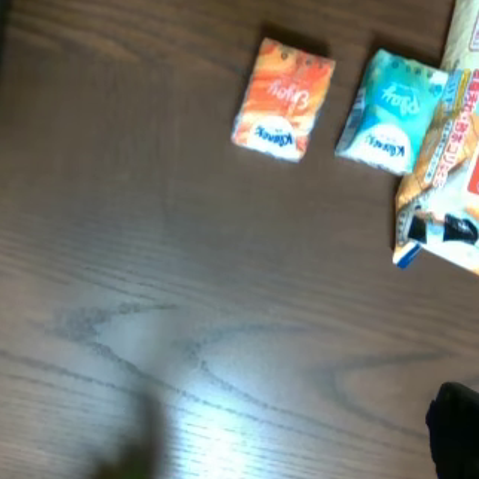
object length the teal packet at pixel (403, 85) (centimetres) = 7.3
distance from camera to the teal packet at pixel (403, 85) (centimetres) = 32.5
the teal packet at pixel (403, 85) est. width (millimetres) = 52
